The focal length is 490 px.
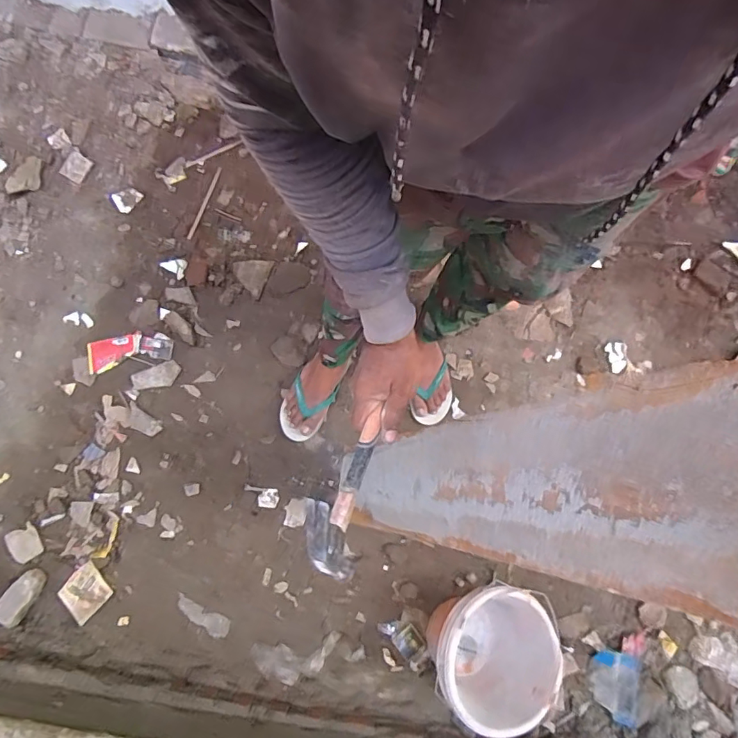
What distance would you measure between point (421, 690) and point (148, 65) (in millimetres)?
1918

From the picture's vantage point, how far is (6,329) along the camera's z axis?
1282mm

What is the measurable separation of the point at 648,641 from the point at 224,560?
101.4 cm

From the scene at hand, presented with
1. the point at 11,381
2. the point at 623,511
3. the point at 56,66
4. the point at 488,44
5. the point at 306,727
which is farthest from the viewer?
the point at 56,66

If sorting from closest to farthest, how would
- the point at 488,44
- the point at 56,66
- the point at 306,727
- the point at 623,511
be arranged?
the point at 488,44
the point at 623,511
the point at 306,727
the point at 56,66

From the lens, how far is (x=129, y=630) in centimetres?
109.7

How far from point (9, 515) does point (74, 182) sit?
3.094 feet

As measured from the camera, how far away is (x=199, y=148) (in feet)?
4.884

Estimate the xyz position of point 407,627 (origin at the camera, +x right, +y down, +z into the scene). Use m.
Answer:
(0.087, 0.591, 1.128)

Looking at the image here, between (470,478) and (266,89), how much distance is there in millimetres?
484

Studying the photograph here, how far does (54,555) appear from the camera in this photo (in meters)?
1.126

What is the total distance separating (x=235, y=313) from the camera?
1.342 metres

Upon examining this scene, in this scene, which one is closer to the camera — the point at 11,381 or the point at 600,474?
the point at 600,474

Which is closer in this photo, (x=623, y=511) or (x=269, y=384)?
(x=623, y=511)

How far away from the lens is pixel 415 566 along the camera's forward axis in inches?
46.21

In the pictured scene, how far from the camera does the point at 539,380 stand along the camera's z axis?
1.337 metres

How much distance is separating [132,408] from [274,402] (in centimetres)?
35.5

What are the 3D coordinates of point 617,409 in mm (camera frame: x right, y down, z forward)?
(206, 34, 414)

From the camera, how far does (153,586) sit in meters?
1.134

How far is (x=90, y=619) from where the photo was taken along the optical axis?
3.605ft

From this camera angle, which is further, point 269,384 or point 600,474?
point 269,384

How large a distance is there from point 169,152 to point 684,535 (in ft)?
5.241

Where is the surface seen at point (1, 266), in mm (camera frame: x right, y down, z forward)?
(-1013, -282, 1336)
